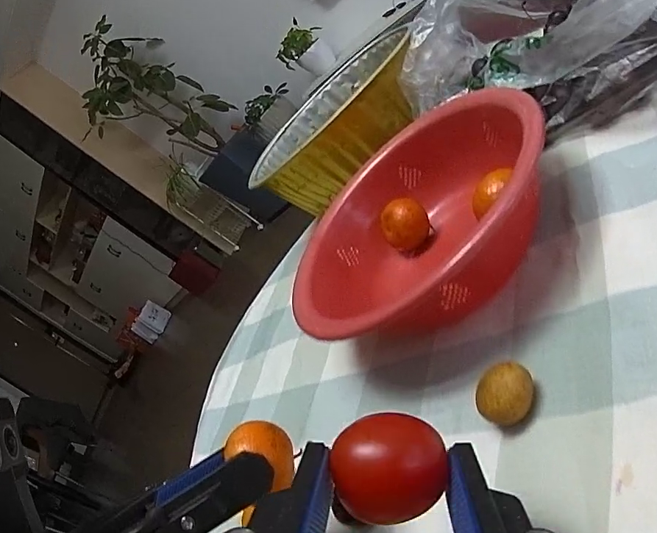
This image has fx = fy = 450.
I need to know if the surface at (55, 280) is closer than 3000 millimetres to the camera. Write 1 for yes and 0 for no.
0

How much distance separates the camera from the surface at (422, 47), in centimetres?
It's roughly 34.1 centimetres from the lens.

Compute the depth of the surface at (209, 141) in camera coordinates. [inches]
Depth: 108.0 inches.

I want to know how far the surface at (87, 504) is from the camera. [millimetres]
2900 millimetres or so.

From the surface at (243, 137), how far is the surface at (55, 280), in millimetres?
Around 3442 millimetres, point to point.

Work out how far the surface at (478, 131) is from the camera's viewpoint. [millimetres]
Looks like 295 millimetres.

